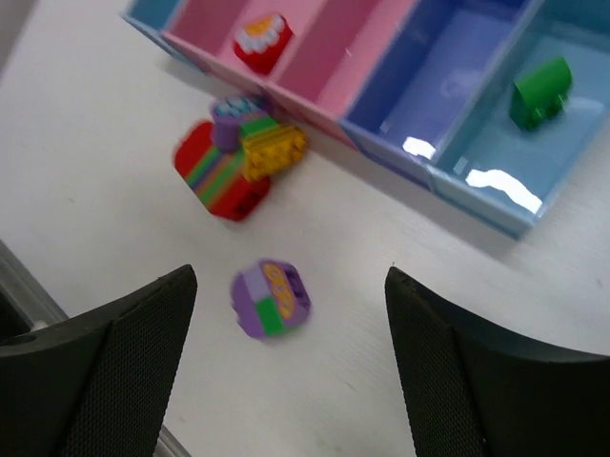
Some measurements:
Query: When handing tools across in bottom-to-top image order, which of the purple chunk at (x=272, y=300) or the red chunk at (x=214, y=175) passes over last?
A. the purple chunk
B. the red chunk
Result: B.
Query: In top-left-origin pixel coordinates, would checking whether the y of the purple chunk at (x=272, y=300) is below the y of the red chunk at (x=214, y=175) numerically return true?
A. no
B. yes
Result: A.
